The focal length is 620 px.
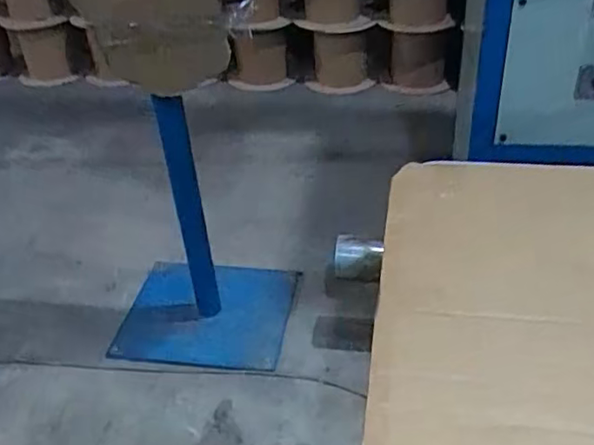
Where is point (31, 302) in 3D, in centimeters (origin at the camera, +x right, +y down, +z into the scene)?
(-77.2, 23.2, 182.8)

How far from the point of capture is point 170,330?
1684 mm

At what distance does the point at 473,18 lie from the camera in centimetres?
234.6

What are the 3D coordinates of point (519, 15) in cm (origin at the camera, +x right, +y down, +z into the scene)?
(50.1, -46.7, 138.7)

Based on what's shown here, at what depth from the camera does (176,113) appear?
1.28m

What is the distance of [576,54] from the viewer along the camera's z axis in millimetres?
1350

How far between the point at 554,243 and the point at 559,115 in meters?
0.77

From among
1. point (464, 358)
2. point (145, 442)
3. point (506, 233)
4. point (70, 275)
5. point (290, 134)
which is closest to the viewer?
point (464, 358)

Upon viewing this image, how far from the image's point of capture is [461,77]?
2.53 metres

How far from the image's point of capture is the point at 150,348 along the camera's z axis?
1.63 metres

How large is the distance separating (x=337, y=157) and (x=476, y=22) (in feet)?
2.40

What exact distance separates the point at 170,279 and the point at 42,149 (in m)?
1.01

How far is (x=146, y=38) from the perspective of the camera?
118.1 centimetres

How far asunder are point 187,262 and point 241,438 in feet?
1.97

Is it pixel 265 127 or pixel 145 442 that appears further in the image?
pixel 265 127

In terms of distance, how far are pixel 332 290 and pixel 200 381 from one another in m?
0.45

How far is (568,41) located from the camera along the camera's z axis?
134.2cm

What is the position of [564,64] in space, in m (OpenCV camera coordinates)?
(0.595, -0.351, 1.367)

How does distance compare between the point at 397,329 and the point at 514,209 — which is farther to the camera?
the point at 514,209

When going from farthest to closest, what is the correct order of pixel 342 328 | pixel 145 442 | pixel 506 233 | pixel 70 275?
pixel 70 275 → pixel 342 328 → pixel 145 442 → pixel 506 233

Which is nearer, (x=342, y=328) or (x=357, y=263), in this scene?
(x=357, y=263)

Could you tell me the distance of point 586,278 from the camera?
0.70m

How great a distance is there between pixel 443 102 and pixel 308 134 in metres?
0.66
